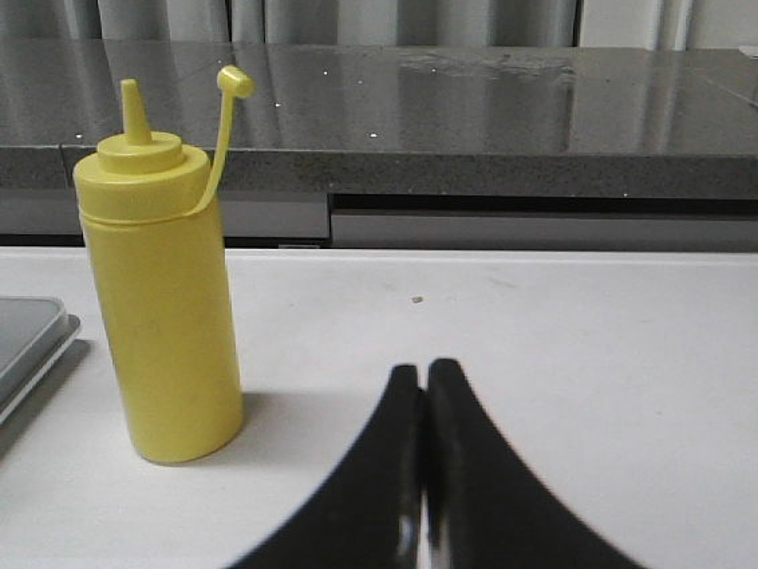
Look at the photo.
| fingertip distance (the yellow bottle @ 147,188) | 9.0 inches |
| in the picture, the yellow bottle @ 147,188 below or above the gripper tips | above |
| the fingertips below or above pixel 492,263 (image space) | below |
